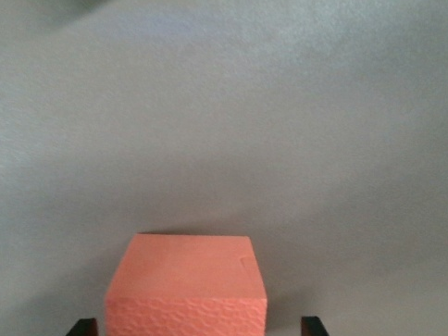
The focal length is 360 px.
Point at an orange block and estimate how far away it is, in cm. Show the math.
Location: (186, 302)
Opposite edges: (106, 323), (264, 323)
Apparent size = 264 - 106 = 158 px
True size ≈ 5.5 cm
Distance from the camera = focal length × true size / apparent size = 360 × 5.5 / 158 = 12.5 cm
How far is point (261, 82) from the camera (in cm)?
16.8
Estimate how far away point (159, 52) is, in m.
0.163
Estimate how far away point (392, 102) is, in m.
0.173
